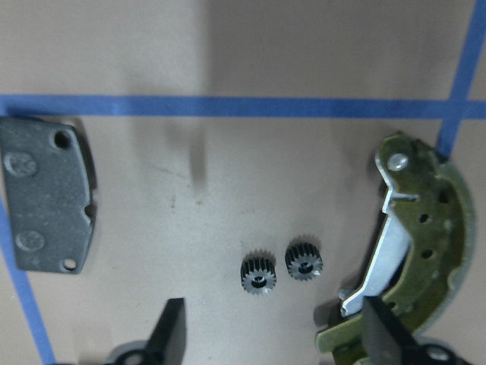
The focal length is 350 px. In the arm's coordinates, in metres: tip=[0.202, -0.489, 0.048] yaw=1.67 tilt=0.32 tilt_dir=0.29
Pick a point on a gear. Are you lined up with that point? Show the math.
Gear: pixel (302, 256)
Where the gripper would land: (259, 240)
Gap right in the picture ≈ 0.025 m
Gap up in the picture ≈ -0.005 m
Picture right, in the arm's axes = (cos(yaw), sin(yaw)) = (cos(1.67), sin(1.67)) = (-0.099, 0.995)
Picture up, in the arm's axes = (-sin(yaw), cos(yaw)) = (-0.995, -0.099)
Move = gap right * picture right + gap up * picture up = 0.025 * (-0.099, 0.995) + (-0.005) * (-0.995, -0.099) = (0.003, 0.025) m
Goal = tip + move = (0.202, -0.489) + (0.003, 0.025) = (0.205, -0.464) m
Length of the move = sqrt(0.003^2 + 0.025^2) = 0.025 m
Lined up (within 0.02 m)? 0.025 >= 0.02, so no
